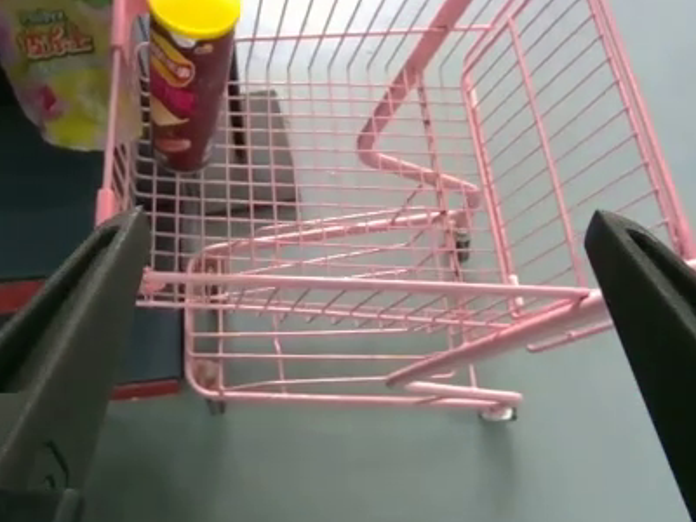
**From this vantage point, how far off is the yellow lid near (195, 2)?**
The depth is 0.415 meters.

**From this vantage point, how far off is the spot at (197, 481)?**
The depth is 1.054 meters.

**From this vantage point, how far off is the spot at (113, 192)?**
The depth is 0.457 meters.

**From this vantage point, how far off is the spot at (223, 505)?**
The depth is 1.049 meters.

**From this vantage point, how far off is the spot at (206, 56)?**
The depth is 0.433 meters.

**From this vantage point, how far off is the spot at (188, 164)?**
The depth is 0.572 meters.

